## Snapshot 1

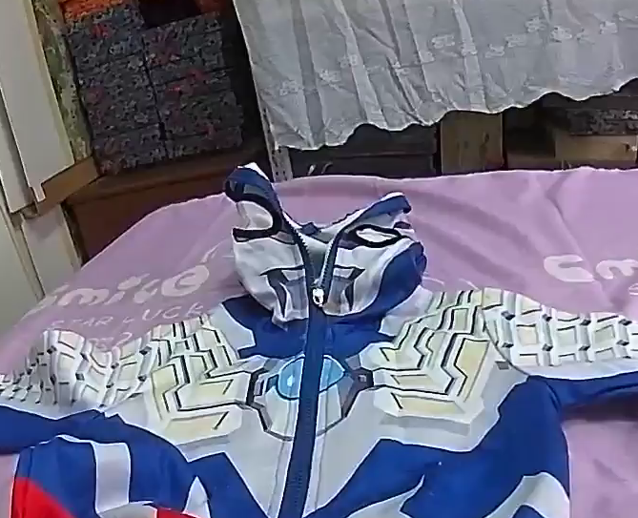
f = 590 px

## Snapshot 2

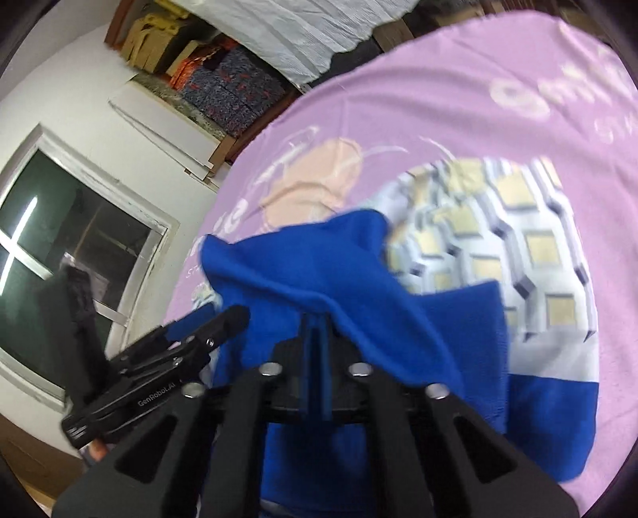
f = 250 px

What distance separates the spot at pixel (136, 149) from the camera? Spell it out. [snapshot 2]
ninety-four centimetres
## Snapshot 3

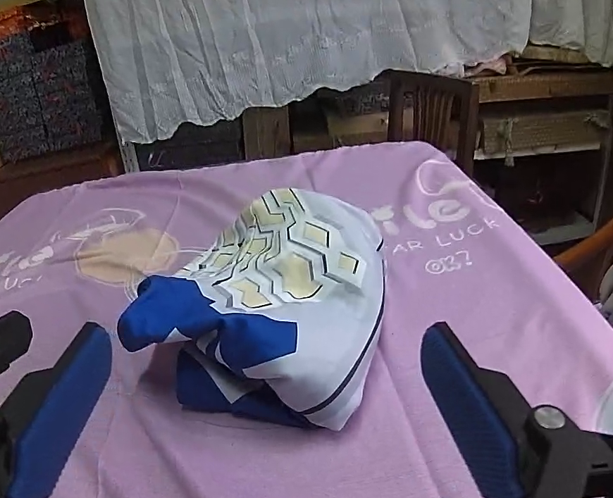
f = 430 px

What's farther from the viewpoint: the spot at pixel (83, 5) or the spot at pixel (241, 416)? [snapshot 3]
the spot at pixel (83, 5)
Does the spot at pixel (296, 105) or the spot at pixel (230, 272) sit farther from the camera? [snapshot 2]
the spot at pixel (296, 105)
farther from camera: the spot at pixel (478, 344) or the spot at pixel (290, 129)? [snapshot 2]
the spot at pixel (290, 129)
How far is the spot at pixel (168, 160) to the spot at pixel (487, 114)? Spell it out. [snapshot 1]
ninety centimetres
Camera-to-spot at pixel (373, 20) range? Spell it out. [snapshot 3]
one hundred sixteen centimetres
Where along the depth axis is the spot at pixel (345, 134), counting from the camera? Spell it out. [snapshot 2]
twenty-seven centimetres
